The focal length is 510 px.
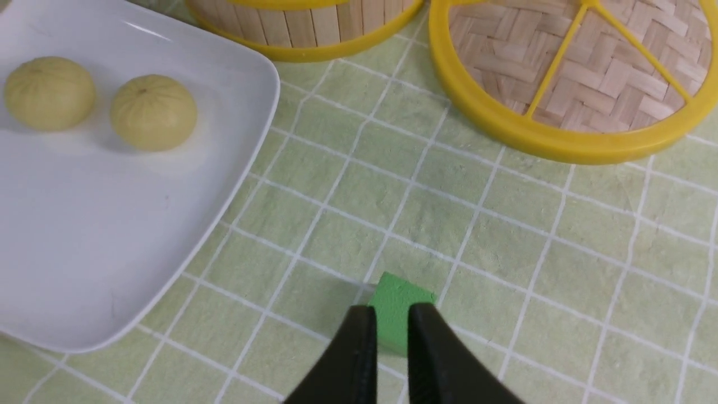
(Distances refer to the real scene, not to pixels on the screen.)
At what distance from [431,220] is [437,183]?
2.8 cm

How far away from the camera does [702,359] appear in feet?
1.009

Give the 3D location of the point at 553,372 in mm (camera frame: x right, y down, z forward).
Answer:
(111, 97, 307)

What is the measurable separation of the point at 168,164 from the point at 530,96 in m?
0.264

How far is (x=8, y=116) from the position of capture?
15.18 inches

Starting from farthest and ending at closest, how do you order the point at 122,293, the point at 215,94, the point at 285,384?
the point at 215,94 → the point at 122,293 → the point at 285,384

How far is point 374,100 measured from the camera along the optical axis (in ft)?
1.285

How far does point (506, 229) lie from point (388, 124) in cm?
11.7

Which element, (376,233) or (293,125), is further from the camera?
(293,125)

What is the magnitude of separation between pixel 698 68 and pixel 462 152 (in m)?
0.184

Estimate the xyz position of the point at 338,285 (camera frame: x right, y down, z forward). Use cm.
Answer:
(-2.0, 4.8, 33.3)

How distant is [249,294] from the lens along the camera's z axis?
1.088 ft

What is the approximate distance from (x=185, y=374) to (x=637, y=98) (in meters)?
0.353

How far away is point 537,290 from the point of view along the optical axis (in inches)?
12.90

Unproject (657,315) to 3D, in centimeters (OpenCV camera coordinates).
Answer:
(18.0, 6.5, 31.9)

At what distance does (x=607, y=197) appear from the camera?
0.353 metres

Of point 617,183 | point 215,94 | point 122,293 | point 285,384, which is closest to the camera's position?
point 285,384

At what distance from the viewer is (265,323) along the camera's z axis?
324mm

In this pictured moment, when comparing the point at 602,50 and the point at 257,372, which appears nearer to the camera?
the point at 257,372

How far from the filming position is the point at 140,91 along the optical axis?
1.121ft

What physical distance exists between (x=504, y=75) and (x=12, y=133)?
1.204ft

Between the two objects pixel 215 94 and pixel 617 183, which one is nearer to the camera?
pixel 617 183

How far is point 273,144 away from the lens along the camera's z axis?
0.379 m
